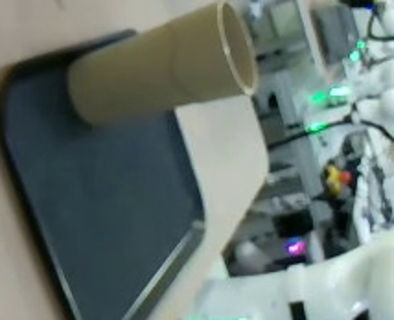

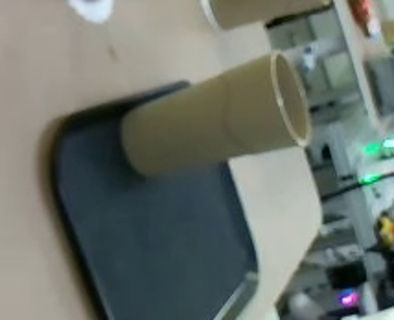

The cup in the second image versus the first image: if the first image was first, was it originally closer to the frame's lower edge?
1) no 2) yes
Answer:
1
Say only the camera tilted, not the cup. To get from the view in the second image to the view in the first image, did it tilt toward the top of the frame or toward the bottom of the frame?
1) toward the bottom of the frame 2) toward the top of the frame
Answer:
1
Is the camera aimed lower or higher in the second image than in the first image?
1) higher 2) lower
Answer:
1
